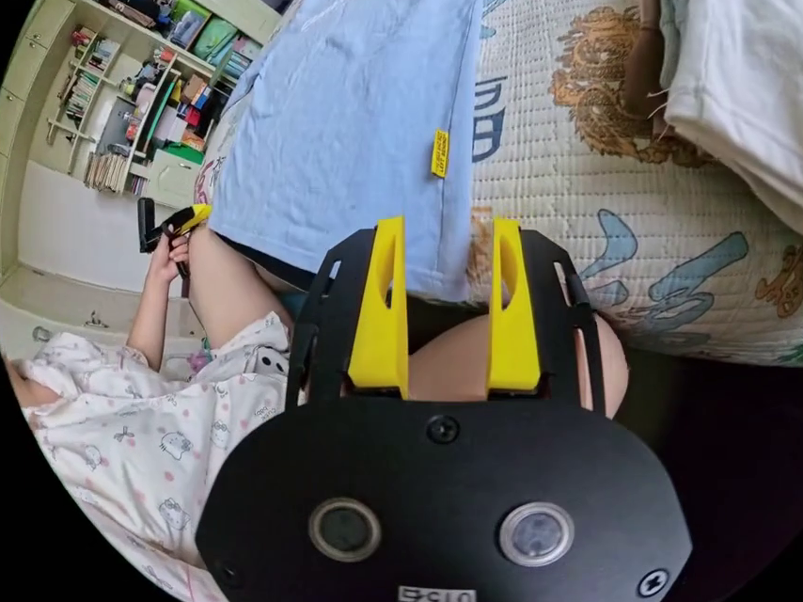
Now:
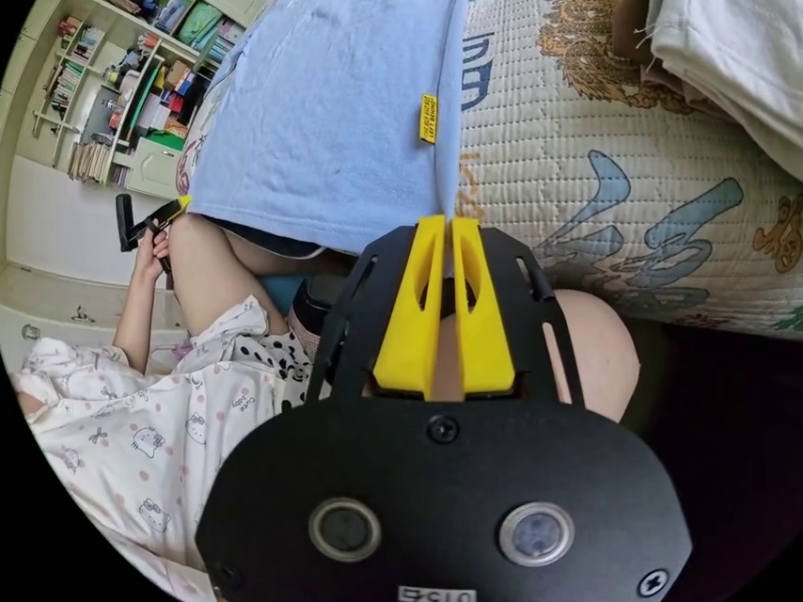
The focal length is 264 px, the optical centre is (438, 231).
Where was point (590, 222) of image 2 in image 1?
[598, 277]
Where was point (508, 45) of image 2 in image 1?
[520, 92]
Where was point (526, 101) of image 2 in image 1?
[537, 155]
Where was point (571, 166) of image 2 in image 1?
[580, 225]
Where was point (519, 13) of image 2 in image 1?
[531, 55]
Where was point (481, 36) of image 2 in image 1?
[494, 80]
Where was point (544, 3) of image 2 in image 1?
[557, 43]
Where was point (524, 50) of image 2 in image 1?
[536, 98]
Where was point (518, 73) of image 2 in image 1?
[530, 124]
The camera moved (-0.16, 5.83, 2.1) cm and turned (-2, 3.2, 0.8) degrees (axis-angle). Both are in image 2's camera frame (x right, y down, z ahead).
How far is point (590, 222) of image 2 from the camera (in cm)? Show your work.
Same point in image 1: (598, 277)
Lens distortion: too large to triangulate
Depth ≈ 31.1 cm
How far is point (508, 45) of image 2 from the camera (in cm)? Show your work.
Same point in image 1: (520, 92)
Lens distortion: too large to triangulate
Depth ≈ 36.2 cm
